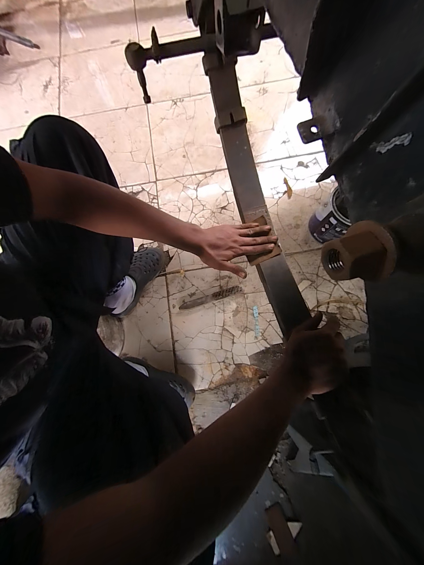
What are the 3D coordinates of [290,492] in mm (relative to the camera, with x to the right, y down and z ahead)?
(220, 584, 545)

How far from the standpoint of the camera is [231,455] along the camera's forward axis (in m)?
0.246

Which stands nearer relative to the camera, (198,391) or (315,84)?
(315,84)

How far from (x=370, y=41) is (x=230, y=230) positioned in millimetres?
322

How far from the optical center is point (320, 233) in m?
0.666

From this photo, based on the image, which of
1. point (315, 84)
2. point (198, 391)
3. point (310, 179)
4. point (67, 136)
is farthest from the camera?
point (310, 179)

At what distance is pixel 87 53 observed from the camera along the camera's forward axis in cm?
89.5

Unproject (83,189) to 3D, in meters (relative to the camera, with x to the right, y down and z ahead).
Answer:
(-0.198, -0.144, 0.302)

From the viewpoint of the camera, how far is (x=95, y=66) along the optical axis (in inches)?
34.99

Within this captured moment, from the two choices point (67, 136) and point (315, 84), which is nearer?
point (315, 84)

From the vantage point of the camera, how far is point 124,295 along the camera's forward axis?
0.590 metres

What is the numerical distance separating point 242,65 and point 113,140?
63.3 cm

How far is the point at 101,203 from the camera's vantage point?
317 mm

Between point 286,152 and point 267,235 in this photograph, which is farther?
point 286,152

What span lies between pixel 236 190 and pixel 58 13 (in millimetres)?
1448

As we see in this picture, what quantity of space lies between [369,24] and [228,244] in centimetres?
32.5

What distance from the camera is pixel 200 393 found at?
2.054ft

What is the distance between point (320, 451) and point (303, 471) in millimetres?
155

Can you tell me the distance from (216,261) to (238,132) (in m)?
0.316

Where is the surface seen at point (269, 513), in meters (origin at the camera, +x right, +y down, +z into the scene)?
(0.159, 0.642, 0.543)

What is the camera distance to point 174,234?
38.8 centimetres

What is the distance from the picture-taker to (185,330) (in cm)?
66.6

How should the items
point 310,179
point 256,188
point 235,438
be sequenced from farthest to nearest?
point 310,179
point 256,188
point 235,438
